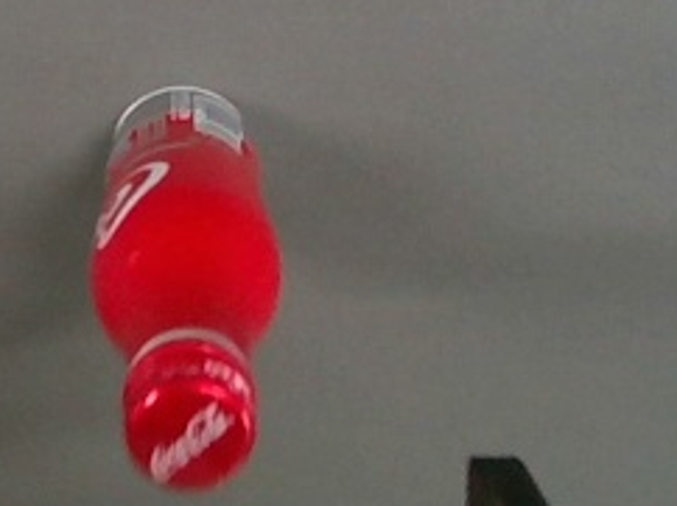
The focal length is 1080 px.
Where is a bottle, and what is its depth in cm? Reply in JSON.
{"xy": [183, 233], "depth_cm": 27.3}
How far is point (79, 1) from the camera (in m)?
0.373
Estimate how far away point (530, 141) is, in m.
0.395
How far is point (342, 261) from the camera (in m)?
0.404
